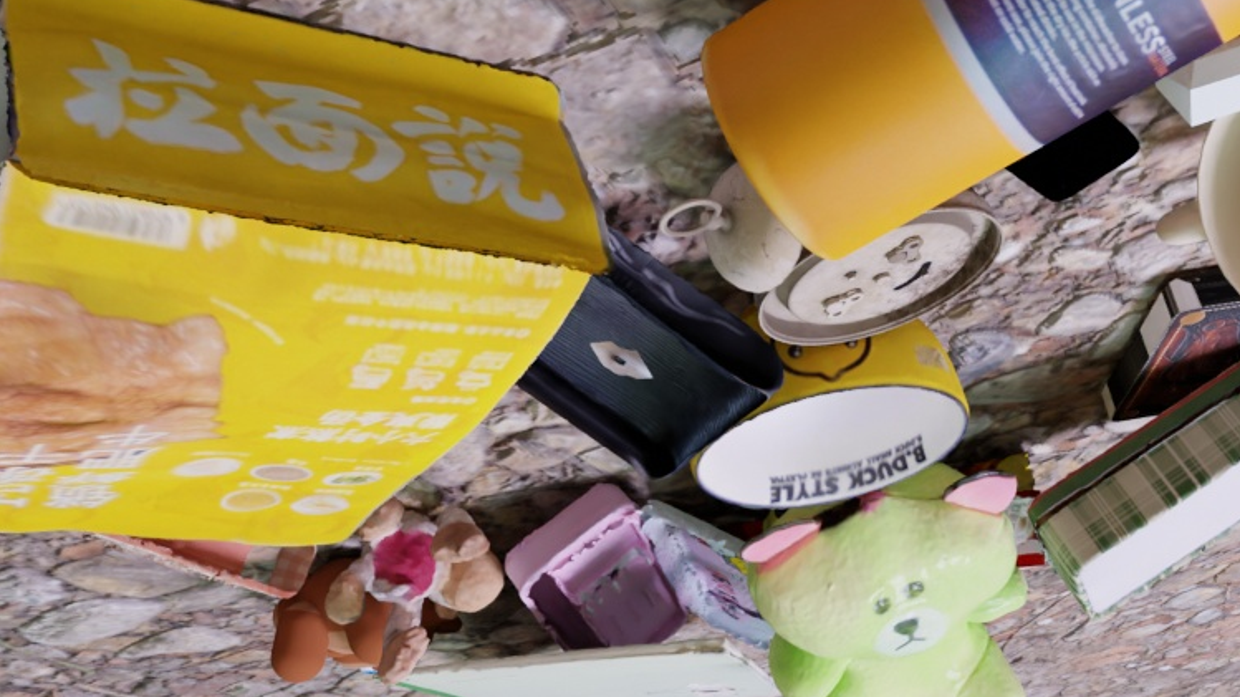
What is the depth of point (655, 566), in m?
0.806
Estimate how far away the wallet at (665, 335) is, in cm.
56.5
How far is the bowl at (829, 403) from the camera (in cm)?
64.2
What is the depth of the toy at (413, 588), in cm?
75.1
